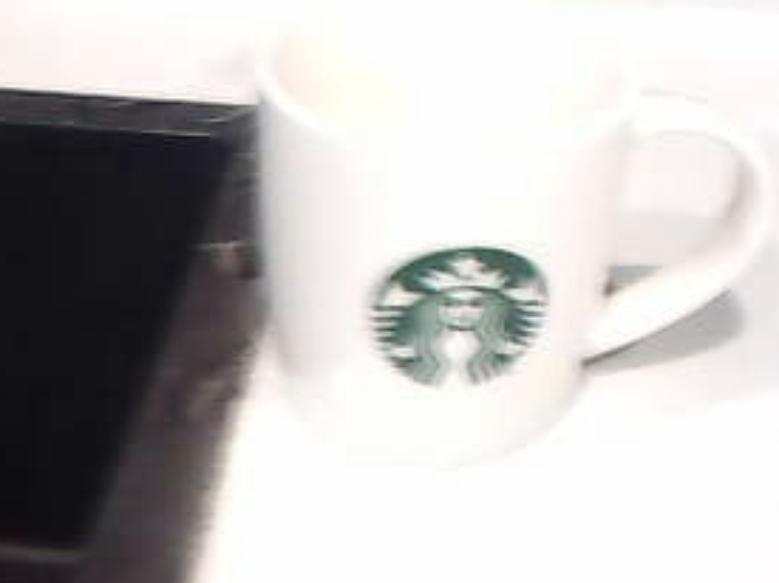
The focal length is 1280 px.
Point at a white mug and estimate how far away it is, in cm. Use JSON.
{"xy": [516, 100], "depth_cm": 32.3}
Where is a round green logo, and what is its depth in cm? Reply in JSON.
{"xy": [454, 318], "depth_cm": 28.3}
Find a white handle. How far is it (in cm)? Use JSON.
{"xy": [686, 284], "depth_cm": 32.9}
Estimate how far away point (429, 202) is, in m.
0.265
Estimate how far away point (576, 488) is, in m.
0.308
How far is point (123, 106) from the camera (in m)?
0.458
